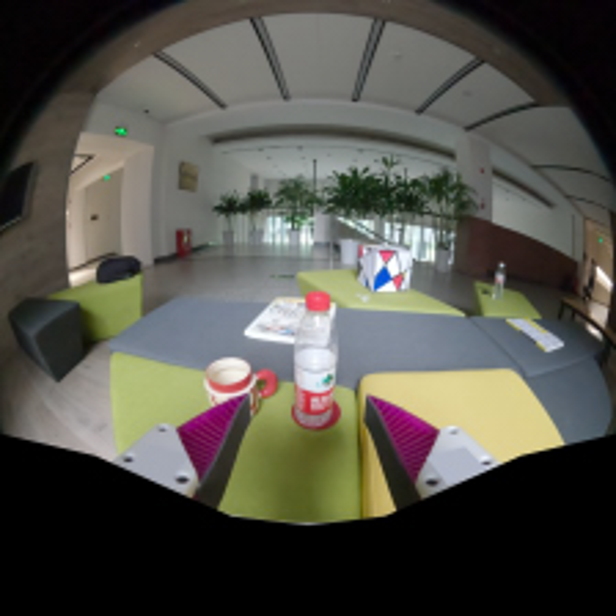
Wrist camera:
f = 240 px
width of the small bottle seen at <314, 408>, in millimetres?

My estimate is 58 mm.

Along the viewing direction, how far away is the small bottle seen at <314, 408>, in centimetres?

Maybe 35.6 cm.

